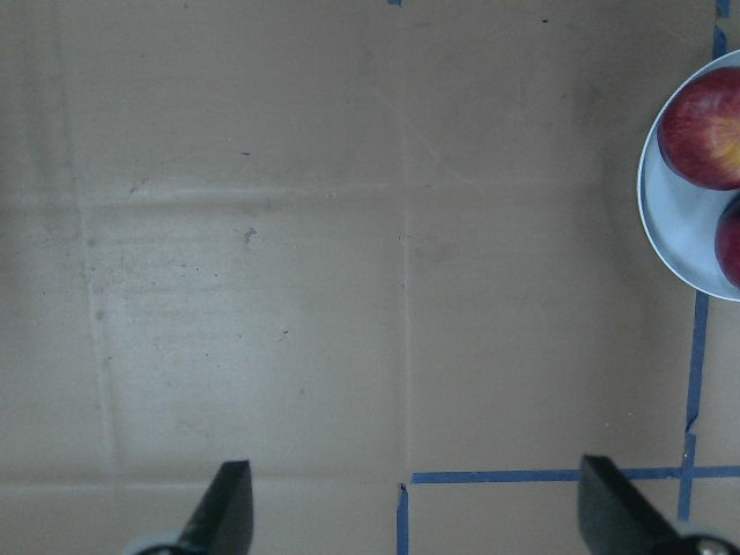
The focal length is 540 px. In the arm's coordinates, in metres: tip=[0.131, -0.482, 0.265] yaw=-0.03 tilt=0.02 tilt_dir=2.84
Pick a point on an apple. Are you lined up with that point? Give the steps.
Apple: at (700, 124)
Going straight down, the gripper lands at: (394, 314)
Offset right in the picture: about 0.192 m
Offset up in the picture: about 0.131 m
Picture right, in the arm's axes = (cos(yaw), sin(yaw)) = (cos(-0.03), sin(-0.03)) = (1.000, -0.030)
Picture up, in the arm's axes = (-sin(yaw), cos(yaw)) = (0.030, 1.000)
Move = offset right * picture right + offset up * picture up = 0.192 * (1.000, -0.030) + 0.131 * (0.030, 1.000) = (0.196, 0.125) m
New position = tip + move = (0.131, -0.482) + (0.196, 0.125) = (0.327, -0.357) m
Distance to move = sqrt(0.196^2 + 0.125^2) = 0.232 m
Lined up (within 0.02 m)? 0.232 >= 0.02, so no
